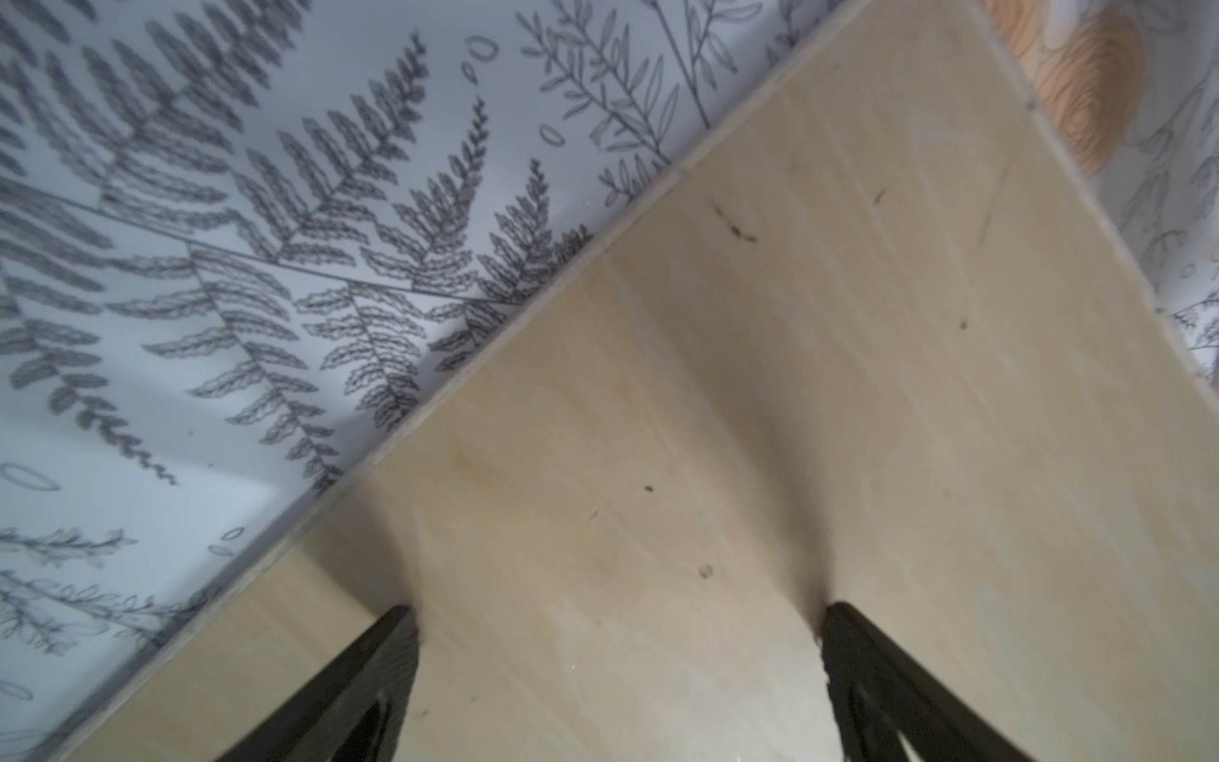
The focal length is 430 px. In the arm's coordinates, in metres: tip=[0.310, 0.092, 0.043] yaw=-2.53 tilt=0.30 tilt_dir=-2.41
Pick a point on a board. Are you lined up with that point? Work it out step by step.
Board: at (852, 382)
Spot straight below the gripper: (604, 581)
Gap right in the image ≈ 0.058 m
Gap up in the image ≈ 0.044 m
Image right, in the arm's axes = (cos(yaw), sin(yaw)) = (cos(-2.53), sin(-2.53)) = (-0.819, -0.574)
Image up, in the arm's axes = (-sin(yaw), cos(yaw)) = (0.574, -0.819)
Move = gap right · image right + gap up · image up = 0.058 · (-0.819, -0.574) + 0.044 · (0.574, -0.819) = (-0.022, -0.069) m
New position = tip + move = (0.310, 0.092) + (-0.022, -0.069) = (0.288, 0.023) m
Distance to move = √((-0.022)² + (-0.069)²) = 0.072 m
Lined up (within 0.02 m)? 0.072 ≥ 0.02, so no
